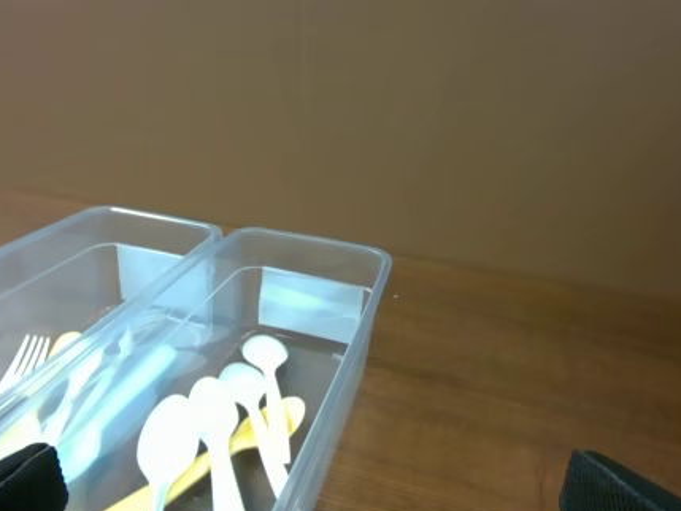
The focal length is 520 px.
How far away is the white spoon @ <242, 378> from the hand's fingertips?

0.298 metres

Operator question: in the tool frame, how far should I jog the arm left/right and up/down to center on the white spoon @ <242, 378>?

0.055 metres to the left / 0.153 metres down

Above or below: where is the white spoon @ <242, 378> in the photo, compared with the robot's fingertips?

above

